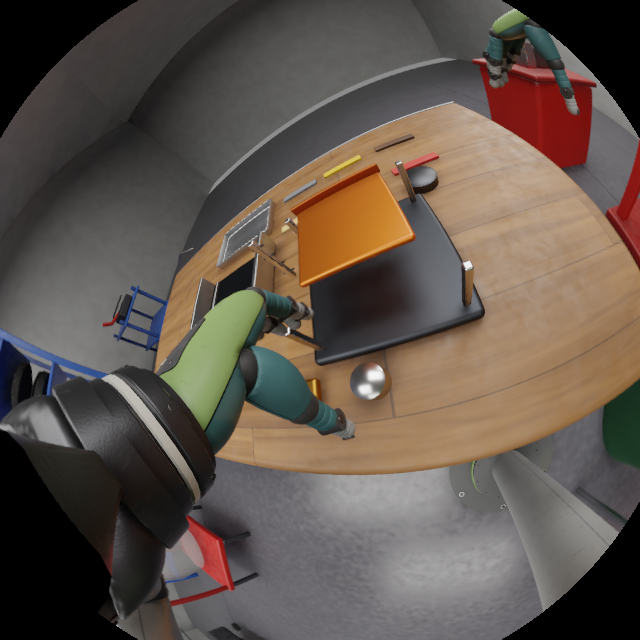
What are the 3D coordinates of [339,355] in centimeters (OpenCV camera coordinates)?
(3.0, 5.5, 34.2)

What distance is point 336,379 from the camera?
13.90 inches

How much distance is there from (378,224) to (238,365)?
0.219 meters

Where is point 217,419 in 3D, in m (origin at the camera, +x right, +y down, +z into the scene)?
(-0.036, 0.035, 0.068)

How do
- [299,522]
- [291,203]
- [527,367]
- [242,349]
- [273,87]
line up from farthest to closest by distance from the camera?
[273,87] → [299,522] → [291,203] → [527,367] → [242,349]

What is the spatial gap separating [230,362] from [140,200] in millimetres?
6684

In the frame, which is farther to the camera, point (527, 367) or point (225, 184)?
point (225, 184)

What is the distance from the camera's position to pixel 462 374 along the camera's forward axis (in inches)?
9.77

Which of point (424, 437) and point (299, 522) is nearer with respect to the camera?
point (424, 437)

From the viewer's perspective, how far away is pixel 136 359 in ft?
10.558

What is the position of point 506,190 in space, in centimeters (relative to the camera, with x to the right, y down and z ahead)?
(36.2, -25.1, 26.8)

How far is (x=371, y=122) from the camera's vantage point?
87.62 inches

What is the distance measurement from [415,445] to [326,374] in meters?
0.185

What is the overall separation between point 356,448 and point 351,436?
177 mm

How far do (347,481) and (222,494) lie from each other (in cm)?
133.6

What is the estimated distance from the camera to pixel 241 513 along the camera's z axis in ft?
4.192

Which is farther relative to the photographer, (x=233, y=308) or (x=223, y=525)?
(x=223, y=525)

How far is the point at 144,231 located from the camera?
12.740 ft

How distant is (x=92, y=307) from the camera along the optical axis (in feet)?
8.468

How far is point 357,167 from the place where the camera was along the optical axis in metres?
0.529

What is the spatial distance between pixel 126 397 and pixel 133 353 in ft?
15.722

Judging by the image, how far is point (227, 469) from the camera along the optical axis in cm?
152.2

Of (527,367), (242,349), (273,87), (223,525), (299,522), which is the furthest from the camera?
(273,87)
